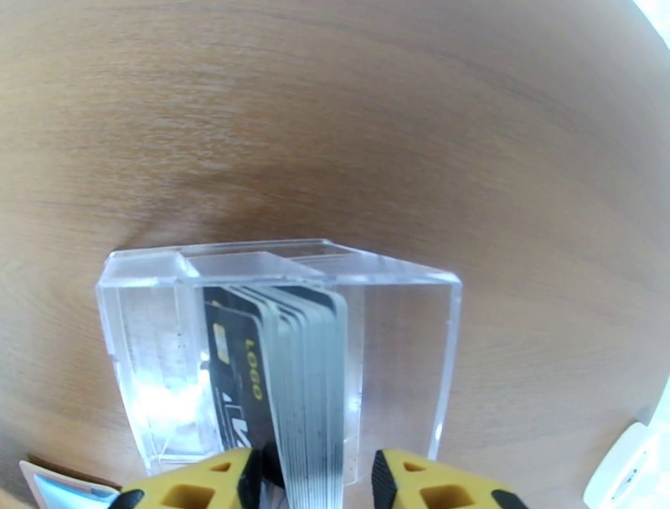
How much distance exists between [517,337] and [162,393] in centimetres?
18.0

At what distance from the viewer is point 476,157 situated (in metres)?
0.144

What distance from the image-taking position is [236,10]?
0.110m

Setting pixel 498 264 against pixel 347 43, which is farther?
pixel 498 264

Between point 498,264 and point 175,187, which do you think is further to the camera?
point 498,264

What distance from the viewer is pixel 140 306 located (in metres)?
0.129

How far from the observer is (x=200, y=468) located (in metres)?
0.072

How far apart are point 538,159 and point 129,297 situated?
204mm

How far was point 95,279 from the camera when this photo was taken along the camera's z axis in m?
0.125

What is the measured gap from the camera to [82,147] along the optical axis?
111mm

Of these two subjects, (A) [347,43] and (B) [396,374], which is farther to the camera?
(B) [396,374]

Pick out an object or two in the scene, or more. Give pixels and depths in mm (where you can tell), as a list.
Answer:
- clear box (401,336)
- credit cards (293,376)
- table (336,125): 130 mm

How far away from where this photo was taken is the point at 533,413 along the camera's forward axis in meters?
0.189

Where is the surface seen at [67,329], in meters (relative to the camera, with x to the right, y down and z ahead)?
(-0.120, 0.023, 0.126)

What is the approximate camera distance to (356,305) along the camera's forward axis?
0.482 feet

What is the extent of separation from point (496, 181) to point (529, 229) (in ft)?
0.108

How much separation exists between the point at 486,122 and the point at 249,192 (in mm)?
112

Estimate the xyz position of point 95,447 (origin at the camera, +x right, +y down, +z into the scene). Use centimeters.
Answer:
(-12.7, 9.2, 14.1)
